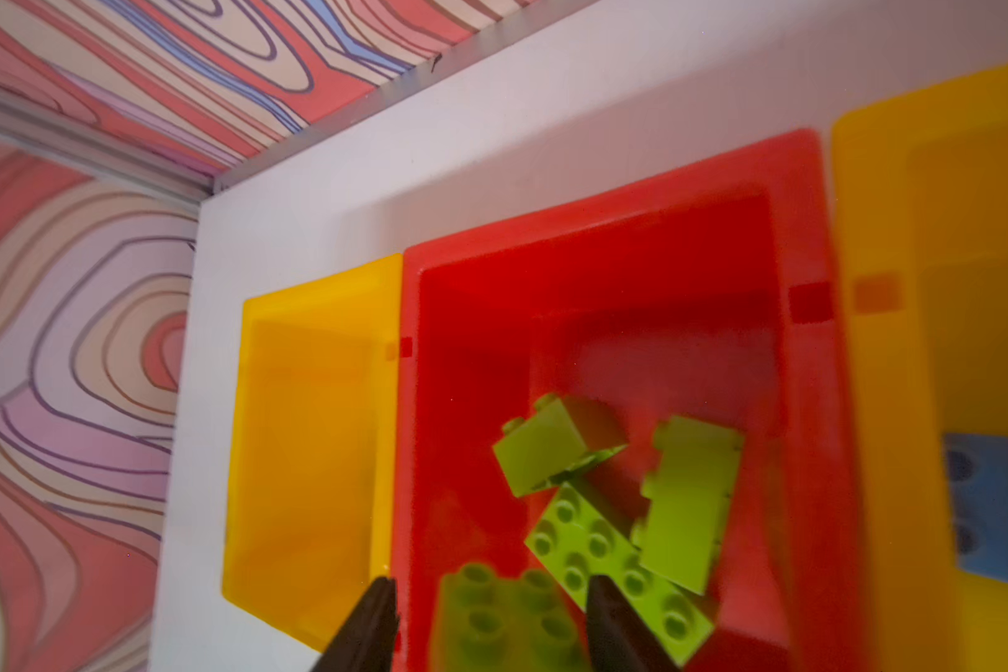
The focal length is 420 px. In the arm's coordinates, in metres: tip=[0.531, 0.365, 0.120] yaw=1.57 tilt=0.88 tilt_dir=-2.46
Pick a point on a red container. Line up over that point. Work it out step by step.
Red container: at (673, 342)
Spot straight below the gripper: (602, 539)
Error right in the picture ~ 0.025 m
Error up in the picture ~ 0.067 m
Picture right, in the arm's axes = (cos(yaw), sin(yaw)) = (cos(1.57), sin(1.57)) = (0.001, 1.000)
Picture up, in the arm's axes = (-sin(yaw), cos(yaw)) = (-1.000, 0.001)
Move = error right * picture right + error up * picture up = 0.025 * (0.001, 1.000) + 0.067 * (-1.000, 0.001) = (-0.067, 0.025) m
Target = tip + move = (0.531, 0.365) + (-0.067, 0.025) = (0.464, 0.390) m
Distance to move = sqrt((-0.067)**2 + 0.025**2) = 0.072 m
Lined up before the move (within 0.02 m)? 0.072 >= 0.02, so no
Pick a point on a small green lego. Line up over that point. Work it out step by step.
Small green lego: at (578, 542)
Spot straight below the gripper: (602, 539)
Error right in the picture ~ -0.011 m
Error up in the picture ~ -0.003 m
Picture right, in the arm's axes = (cos(yaw), sin(yaw)) = (cos(1.57), sin(1.57)) = (0.001, 1.000)
Picture up, in the arm's axes = (-sin(yaw), cos(yaw)) = (-1.000, 0.001)
Move = error right * picture right + error up * picture up = -0.011 * (0.001, 1.000) + (-0.003) * (-1.000, 0.001) = (0.003, -0.011) m
Target = tip + move = (0.531, 0.365) + (0.003, -0.011) = (0.534, 0.354) m
Distance to move = sqrt(0.003**2 + (-0.011)**2) = 0.011 m
Lined up before the move (within 0.02 m)? 0.011 < 0.02, so yes
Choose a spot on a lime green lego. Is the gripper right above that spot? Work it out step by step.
Lime green lego: at (557, 443)
Spot straight below the gripper: (602, 539)
Error right in the picture ~ -0.004 m
Error up in the picture ~ 0.031 m
Picture right, in the arm's axes = (cos(yaw), sin(yaw)) = (cos(1.57), sin(1.57)) = (0.001, 1.000)
Picture up, in the arm's axes = (-sin(yaw), cos(yaw)) = (-1.000, 0.001)
Move = error right * picture right + error up * picture up = -0.004 * (0.001, 1.000) + 0.031 * (-1.000, 0.001) = (-0.031, -0.004) m
Target = tip + move = (0.531, 0.365) + (-0.031, -0.004) = (0.500, 0.361) m
Distance to move = sqrt((-0.031)**2 + (-0.004)**2) = 0.031 m
Lined up (within 0.02 m)? 0.031 >= 0.02, so no
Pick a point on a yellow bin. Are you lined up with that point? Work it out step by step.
Yellow bin: at (317, 381)
Spot straight below the gripper: (602, 539)
Error right in the picture ~ -0.164 m
Error up in the picture ~ 0.065 m
Picture right, in the arm's axes = (cos(yaw), sin(yaw)) = (cos(1.57), sin(1.57)) = (0.001, 1.000)
Picture up, in the arm's axes = (-sin(yaw), cos(yaw)) = (-1.000, 0.001)
Move = error right * picture right + error up * picture up = -0.164 * (0.001, 1.000) + 0.065 * (-1.000, 0.001) = (-0.065, -0.164) m
Target = tip + move = (0.531, 0.365) + (-0.065, -0.164) = (0.466, 0.201) m
Distance to move = sqrt((-0.065)**2 + (-0.164)**2) = 0.176 m
Lined up (within 0.02 m)? 0.176 >= 0.02, so no
